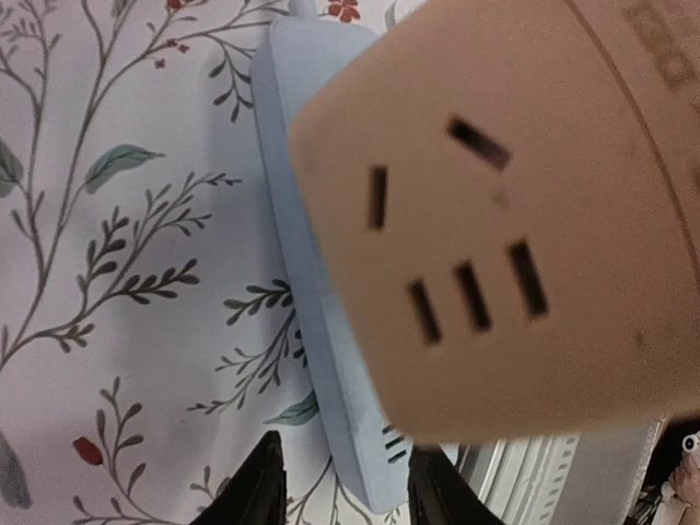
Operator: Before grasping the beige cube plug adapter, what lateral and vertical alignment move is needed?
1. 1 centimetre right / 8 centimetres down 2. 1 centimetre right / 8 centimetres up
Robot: 2
